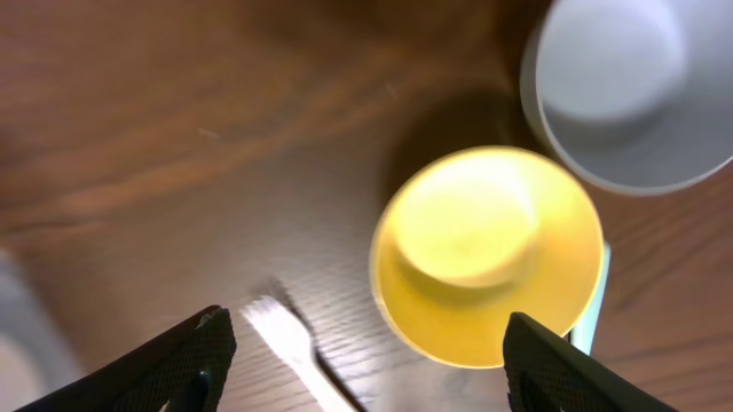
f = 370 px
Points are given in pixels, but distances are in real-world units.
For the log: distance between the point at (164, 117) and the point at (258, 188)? 67 mm.
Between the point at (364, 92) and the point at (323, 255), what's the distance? 102 mm.
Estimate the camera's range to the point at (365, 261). 234 mm.
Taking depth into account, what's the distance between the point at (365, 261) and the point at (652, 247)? 184 mm.
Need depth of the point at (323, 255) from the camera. 232 mm.
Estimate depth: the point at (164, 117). 213 mm.
